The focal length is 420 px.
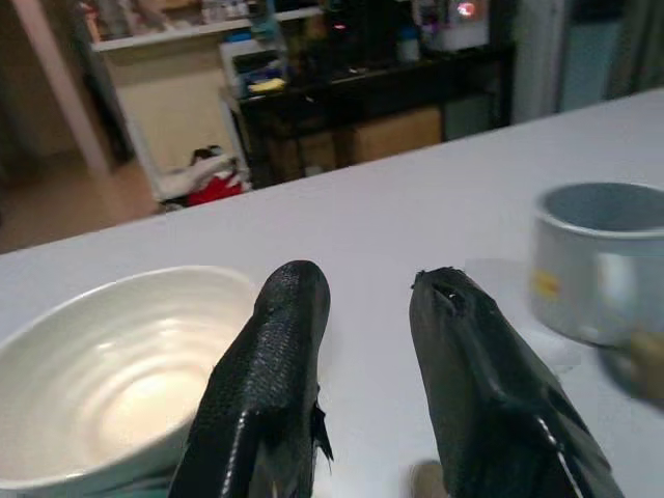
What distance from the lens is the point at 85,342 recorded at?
0.283 meters

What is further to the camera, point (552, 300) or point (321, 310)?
point (552, 300)

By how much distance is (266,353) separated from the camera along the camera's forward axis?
0.211 ft

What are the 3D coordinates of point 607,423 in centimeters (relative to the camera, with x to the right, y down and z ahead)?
(14.7, 9.4, 22.6)

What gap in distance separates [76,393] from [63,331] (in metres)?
0.044

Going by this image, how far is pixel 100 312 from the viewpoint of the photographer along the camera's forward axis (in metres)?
0.295

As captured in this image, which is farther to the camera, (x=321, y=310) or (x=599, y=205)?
(x=599, y=205)

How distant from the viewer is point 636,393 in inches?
9.38

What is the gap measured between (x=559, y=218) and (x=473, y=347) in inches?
10.70

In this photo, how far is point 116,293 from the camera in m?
0.303

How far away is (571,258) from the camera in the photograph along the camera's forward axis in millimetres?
257

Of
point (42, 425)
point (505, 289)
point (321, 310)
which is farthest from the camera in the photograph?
point (505, 289)

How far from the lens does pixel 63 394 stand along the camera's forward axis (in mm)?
257

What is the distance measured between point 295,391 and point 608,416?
9.49 inches

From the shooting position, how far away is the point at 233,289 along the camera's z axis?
0.959ft

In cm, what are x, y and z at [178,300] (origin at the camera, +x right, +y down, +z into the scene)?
(-11.4, 3.7, 30.7)

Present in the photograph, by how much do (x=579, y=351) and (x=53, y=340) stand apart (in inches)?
13.43
